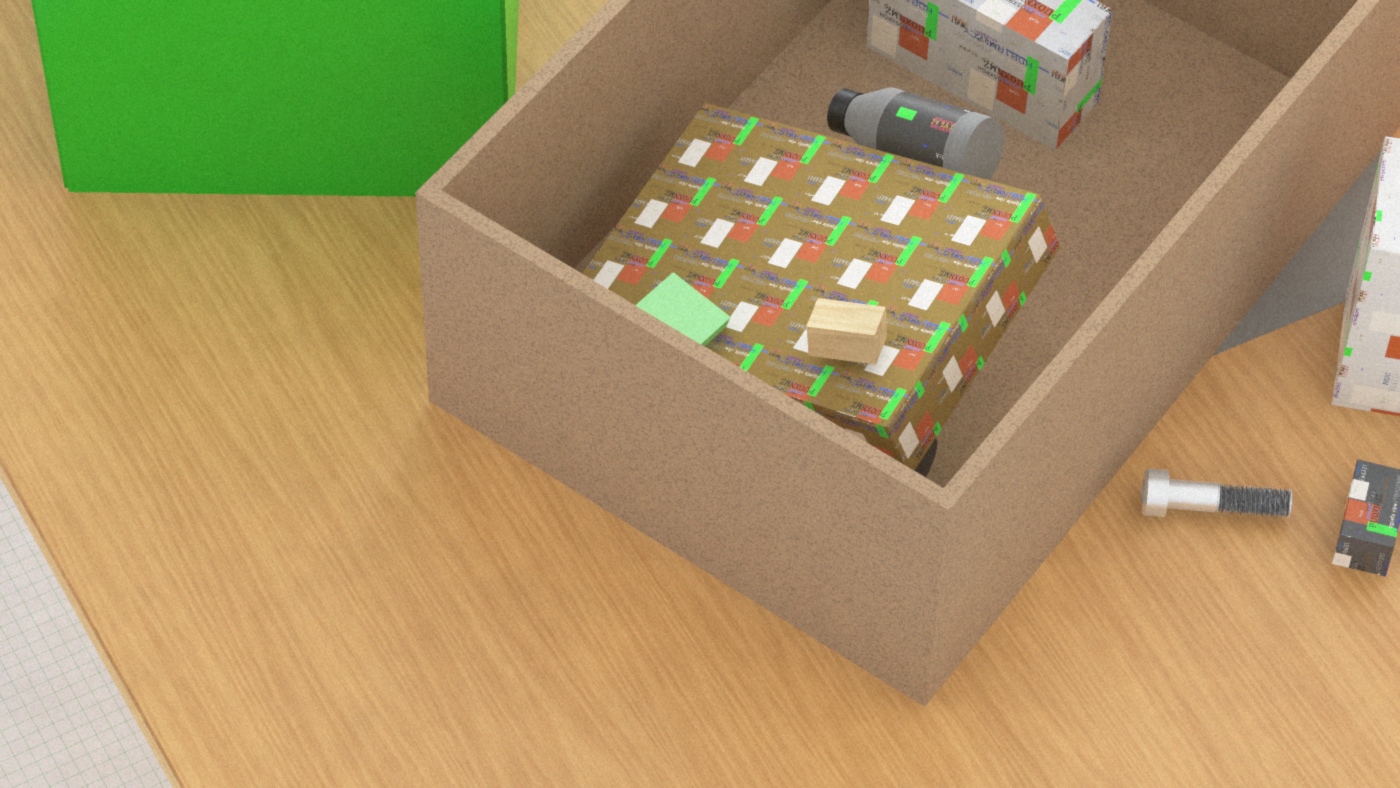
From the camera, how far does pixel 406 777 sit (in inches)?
96.45

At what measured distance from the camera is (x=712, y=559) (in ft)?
8.293

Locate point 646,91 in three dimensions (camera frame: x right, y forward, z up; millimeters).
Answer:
(-36, 2637, 203)

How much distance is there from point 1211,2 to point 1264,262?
0.242m

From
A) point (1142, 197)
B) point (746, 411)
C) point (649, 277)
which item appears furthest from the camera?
point (1142, 197)

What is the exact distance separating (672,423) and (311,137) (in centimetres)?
39.0

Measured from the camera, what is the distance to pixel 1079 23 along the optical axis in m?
2.696

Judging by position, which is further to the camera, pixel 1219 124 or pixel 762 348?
pixel 1219 124

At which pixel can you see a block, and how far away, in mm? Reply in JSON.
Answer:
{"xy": [846, 331], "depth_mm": 2437}

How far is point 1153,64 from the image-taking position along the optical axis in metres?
2.804

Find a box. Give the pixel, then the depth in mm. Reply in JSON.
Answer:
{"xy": [836, 240], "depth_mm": 2531}

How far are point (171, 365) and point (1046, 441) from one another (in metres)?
0.611

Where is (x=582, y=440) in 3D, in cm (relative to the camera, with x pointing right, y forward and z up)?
(-7.6, 252.7, -3.0)

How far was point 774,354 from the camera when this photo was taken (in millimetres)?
2488

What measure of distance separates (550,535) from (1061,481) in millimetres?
336

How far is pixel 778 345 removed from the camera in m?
2.492

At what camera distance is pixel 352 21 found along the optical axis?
101.47 inches

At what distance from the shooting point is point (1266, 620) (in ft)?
8.301
